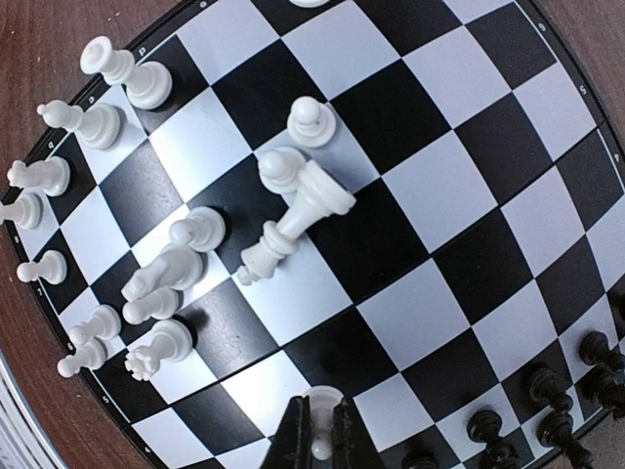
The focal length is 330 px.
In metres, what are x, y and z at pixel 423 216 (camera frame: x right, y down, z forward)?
(0.036, -0.005, 0.109)

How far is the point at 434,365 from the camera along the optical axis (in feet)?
0.372

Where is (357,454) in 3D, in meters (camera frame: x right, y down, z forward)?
(0.009, 0.048, 0.060)

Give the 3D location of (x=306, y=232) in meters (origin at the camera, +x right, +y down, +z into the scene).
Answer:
(-0.004, 0.000, 0.113)

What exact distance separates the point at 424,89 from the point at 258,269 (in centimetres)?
8.4

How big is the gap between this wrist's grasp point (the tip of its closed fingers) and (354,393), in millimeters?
28

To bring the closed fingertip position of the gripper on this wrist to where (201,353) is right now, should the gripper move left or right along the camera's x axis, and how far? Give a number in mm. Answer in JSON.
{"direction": "left", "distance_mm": 47}

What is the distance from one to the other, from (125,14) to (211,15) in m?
0.066

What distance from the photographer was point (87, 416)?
0.487 ft

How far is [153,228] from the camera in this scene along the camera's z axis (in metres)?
0.117

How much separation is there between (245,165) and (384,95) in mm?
54

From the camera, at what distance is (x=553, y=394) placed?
9.6 cm

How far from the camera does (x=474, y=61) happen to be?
10.3cm

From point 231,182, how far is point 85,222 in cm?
7.2

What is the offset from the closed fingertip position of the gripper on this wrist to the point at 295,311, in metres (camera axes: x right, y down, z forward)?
(-0.009, -0.027, 0.023)

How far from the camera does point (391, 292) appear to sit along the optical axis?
0.112m

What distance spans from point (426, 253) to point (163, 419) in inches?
5.31

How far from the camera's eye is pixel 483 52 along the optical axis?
103mm

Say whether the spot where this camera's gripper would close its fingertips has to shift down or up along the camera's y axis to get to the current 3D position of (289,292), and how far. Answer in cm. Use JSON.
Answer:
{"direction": "up", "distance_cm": 3.3}

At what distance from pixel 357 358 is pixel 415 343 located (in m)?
0.022

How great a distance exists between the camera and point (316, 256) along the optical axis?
11.3cm

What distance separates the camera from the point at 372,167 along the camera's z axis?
10.9 centimetres
